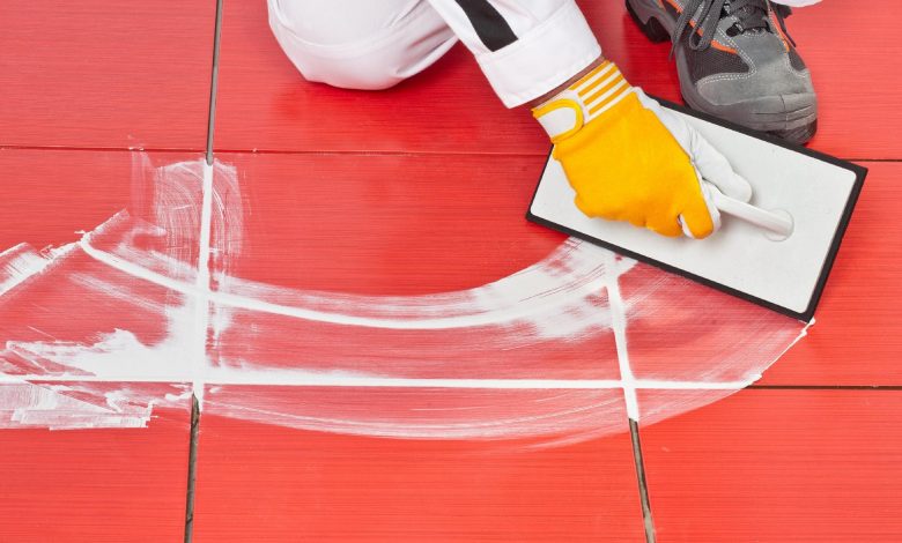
Across, is the rubber grout float at (749,232) bigger than 9 cm? Answer yes or no.
yes

From this photo, how wide is the yellow and white work glove at (636,156)? Tell me briefly.
Around 10.3 cm, I'd say.

wondering how long the rubber grout float at (749,232) is
Tell me briefly.
I make the rubber grout float at (749,232) about 26.2 cm.

